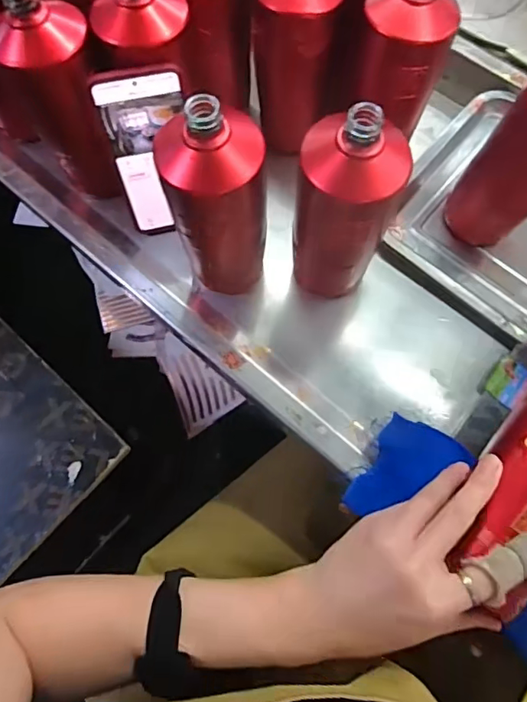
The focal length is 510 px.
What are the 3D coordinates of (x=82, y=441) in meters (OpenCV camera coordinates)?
(-0.209, 0.104, 0.604)

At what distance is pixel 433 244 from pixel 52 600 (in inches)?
18.54

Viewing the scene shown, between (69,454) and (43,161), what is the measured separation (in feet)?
1.109

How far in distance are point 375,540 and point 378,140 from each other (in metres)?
0.270

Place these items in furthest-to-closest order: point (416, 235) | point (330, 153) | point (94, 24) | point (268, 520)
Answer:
point (268, 520)
point (416, 235)
point (94, 24)
point (330, 153)

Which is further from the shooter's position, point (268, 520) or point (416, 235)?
point (268, 520)

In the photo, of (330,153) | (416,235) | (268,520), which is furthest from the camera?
(268,520)

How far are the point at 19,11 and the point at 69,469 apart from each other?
0.455m

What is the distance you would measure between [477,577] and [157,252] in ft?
1.374

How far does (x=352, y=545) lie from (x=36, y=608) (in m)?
0.215

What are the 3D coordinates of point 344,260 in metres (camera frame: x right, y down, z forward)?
(0.072, -0.081, 0.445)

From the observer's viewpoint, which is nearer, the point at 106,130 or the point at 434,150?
the point at 106,130

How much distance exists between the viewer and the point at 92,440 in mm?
605

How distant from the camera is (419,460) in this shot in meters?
0.419

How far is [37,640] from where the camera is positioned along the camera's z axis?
342mm

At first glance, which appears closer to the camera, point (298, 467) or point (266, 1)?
point (266, 1)

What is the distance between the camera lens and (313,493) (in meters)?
0.620

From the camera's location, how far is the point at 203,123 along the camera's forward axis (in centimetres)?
33.1

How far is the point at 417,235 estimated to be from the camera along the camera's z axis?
54.0 centimetres

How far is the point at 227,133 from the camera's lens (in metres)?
0.344

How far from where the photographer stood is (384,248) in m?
0.519

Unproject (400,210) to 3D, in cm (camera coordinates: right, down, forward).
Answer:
(15.2, -15.6, 54.7)

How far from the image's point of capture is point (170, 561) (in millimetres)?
547
